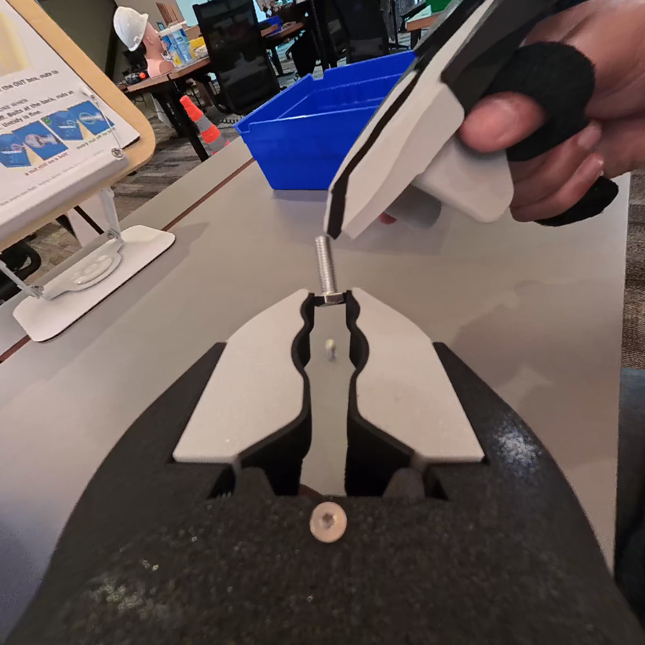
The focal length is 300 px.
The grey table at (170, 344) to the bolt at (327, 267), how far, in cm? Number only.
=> 25.2
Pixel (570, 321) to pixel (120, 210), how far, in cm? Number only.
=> 360.8
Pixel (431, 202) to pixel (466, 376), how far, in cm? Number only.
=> 11.3
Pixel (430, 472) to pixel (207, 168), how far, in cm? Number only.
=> 76.3
